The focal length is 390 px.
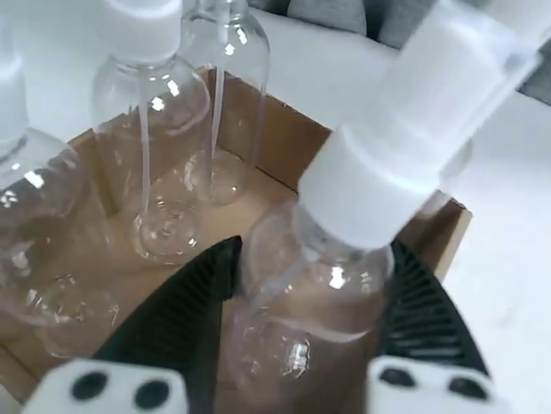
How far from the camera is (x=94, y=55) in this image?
13.51 inches

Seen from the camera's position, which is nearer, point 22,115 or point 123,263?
point 22,115

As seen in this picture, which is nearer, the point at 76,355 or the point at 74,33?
the point at 76,355

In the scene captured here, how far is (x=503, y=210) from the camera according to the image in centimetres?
28.4

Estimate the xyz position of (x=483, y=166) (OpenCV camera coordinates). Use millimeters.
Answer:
(161, -33, 317)

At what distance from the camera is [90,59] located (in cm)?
33.9

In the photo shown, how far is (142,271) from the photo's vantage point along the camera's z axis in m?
0.203

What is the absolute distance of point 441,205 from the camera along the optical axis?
0.190m

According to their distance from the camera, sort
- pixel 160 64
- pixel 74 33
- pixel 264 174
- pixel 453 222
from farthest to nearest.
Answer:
pixel 74 33
pixel 264 174
pixel 453 222
pixel 160 64

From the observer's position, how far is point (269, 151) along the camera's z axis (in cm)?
23.5

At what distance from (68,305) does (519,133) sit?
37.2 cm

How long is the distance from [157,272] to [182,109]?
0.101m

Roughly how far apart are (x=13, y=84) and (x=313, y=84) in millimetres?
277

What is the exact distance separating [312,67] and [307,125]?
0.166m

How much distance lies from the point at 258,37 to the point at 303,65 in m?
0.189

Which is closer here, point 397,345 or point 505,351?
point 397,345

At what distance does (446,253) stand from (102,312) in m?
0.158

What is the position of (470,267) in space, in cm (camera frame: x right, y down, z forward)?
(11.6, 3.8, 24.4)

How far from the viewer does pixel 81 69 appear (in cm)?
32.7

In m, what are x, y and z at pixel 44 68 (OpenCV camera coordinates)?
(-0.198, -0.114, 0.320)

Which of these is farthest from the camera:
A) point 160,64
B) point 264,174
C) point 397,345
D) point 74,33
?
point 74,33

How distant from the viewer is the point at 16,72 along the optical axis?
3.27 inches

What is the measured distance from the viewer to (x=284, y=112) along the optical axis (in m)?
0.211
